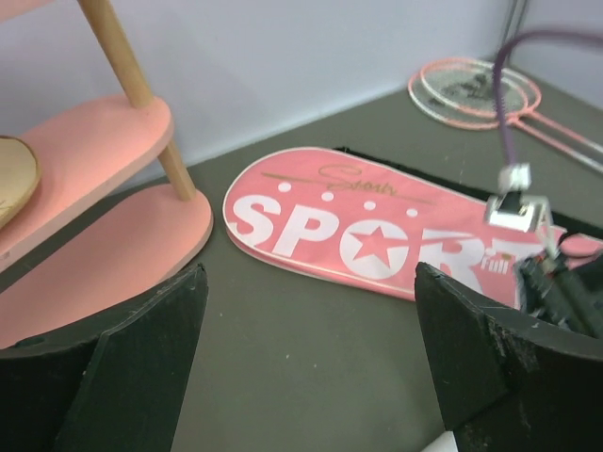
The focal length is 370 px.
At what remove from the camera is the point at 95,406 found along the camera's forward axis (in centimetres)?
7.4

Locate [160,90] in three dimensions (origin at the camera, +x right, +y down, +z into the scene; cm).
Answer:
(-24.7, -23.0, 62.0)

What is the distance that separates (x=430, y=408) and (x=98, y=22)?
20.71 inches

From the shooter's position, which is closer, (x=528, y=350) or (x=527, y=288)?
(x=528, y=350)

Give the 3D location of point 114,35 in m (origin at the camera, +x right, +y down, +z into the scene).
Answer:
(-0.205, -0.205, 0.389)

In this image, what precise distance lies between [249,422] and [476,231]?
0.37 metres

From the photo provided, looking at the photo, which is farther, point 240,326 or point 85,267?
point 85,267

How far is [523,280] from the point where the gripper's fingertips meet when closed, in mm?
203

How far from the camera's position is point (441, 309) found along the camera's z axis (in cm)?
11.7

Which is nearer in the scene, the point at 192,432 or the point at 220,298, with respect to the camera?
the point at 192,432

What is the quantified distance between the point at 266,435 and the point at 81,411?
0.36 metres

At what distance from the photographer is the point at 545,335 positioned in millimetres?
78

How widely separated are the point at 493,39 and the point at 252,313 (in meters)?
0.83

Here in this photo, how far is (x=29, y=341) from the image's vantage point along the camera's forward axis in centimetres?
7.6

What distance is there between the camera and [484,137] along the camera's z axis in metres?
0.65

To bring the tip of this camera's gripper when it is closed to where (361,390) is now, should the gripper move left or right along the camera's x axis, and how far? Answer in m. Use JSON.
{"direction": "right", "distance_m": 0.059}

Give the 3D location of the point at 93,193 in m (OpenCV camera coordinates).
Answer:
(-0.216, -0.034, 0.370)

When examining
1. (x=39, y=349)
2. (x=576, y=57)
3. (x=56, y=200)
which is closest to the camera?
(x=39, y=349)

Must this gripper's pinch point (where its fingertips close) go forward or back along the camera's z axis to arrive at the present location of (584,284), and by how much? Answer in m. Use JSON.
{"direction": "forward", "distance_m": 0.118}

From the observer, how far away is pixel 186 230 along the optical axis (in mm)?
541

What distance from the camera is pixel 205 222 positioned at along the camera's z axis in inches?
21.57

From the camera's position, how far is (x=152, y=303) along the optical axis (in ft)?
0.33

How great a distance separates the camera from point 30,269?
1.790ft

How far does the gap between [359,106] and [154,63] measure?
0.39 m

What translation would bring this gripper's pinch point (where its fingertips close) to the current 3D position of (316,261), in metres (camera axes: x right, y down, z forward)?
(0.012, 0.027, 0.339)

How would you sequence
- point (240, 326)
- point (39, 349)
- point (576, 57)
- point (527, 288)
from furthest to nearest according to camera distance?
point (576, 57) > point (240, 326) > point (527, 288) > point (39, 349)

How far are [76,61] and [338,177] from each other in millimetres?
430
